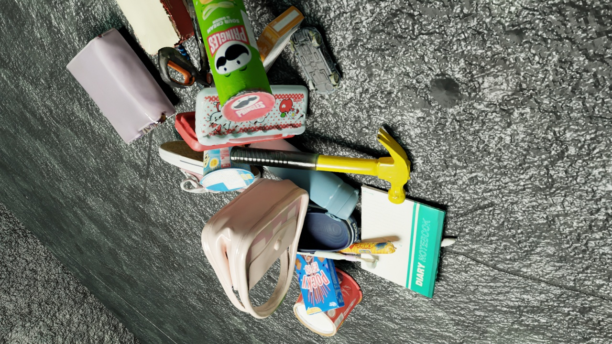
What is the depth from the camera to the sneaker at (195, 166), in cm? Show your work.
Edges: (160, 145), (256, 180)
Physical size parallel to the image plane ≈ 21.7 cm
Size in the image = √((256 - 160)² + (180 - 145)²) = 102 px
Focal length ≈ 440 px
Depth = focal length · physical size / size in the image = 440 · 21.7 / 102 = 93.6 cm
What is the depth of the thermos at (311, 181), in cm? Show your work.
Edges: (253, 143), (352, 212)
Physical size parallel to the image plane ≈ 21.8 cm
Size in the image = √((352 - 253)² + (212 - 143)²) = 121 px
Depth = focal length · physical size / size in the image = 440 · 21.8 / 121 = 79.3 cm
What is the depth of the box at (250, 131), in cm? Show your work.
Edges: (195, 119), (306, 115)
Physical size parallel to the image plane ≈ 16.9 cm
Size in the image = √((306 - 195)² + (119 - 115)²) = 111 px
Depth = focal length · physical size / size in the image = 440 · 16.9 / 111 = 67.0 cm
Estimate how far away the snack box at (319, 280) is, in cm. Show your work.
Edges: (300, 254), (314, 313)
Physical size parallel to the image plane ≈ 12.8 cm
Size in the image = √((314 - 300)² + (313 - 254)²) = 61 px
Depth = focal length · physical size / size in the image = 440 · 12.8 / 61 = 92.3 cm
